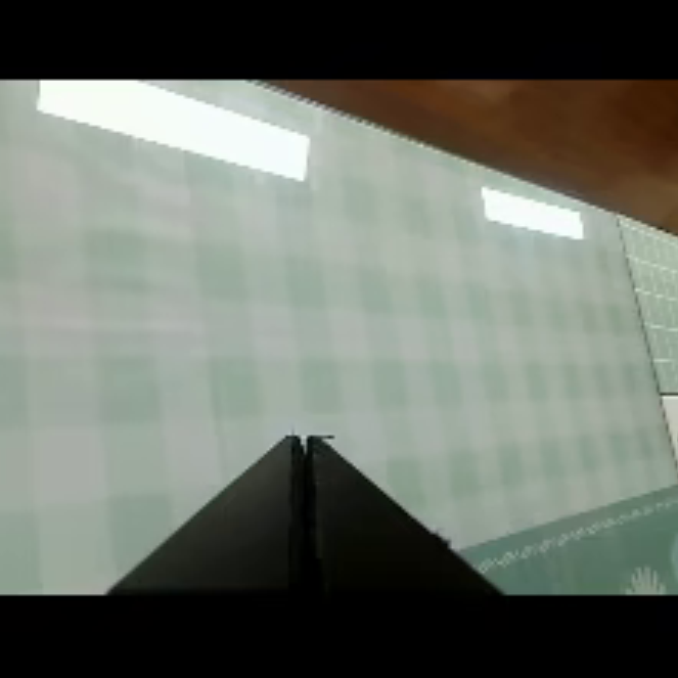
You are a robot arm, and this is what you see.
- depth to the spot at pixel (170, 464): 422 millimeters
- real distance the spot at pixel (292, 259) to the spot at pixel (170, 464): 187 millimeters
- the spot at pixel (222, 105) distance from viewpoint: 524 millimeters
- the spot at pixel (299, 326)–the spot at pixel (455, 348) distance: 192 millimeters
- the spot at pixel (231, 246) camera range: 498 millimeters
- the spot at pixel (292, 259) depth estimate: 539 millimeters
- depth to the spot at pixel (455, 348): 665 millimeters
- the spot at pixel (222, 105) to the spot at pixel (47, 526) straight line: 312 millimeters
